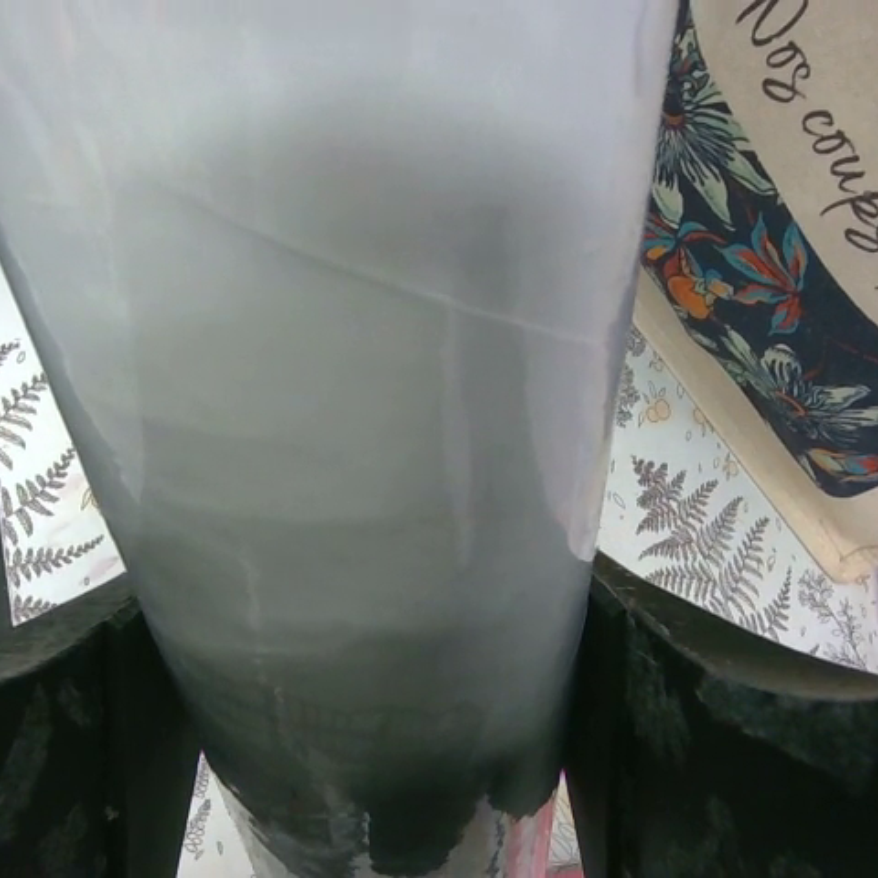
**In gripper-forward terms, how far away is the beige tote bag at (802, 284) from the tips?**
134 mm

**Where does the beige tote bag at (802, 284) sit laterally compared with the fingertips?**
right by 158 mm

